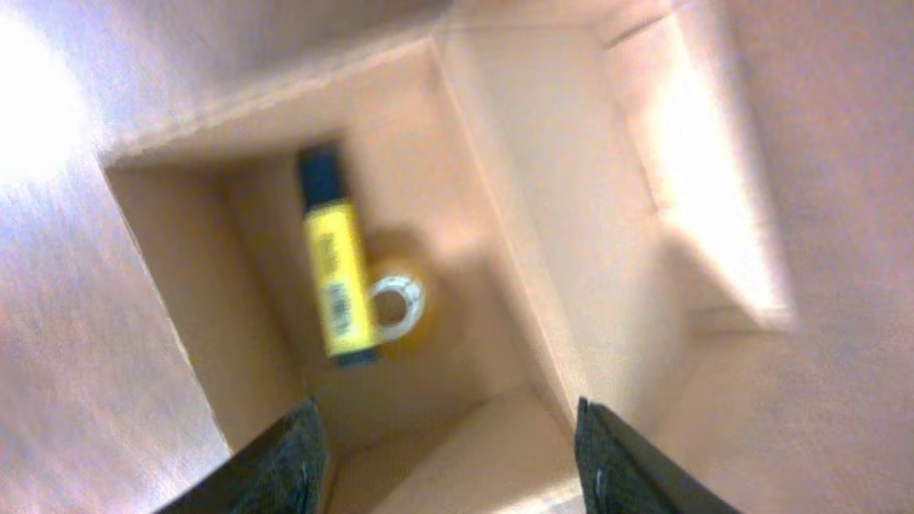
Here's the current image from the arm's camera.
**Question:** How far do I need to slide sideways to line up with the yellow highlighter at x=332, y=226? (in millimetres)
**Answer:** left 67

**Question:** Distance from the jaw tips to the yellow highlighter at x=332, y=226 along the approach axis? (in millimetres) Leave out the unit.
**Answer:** 164

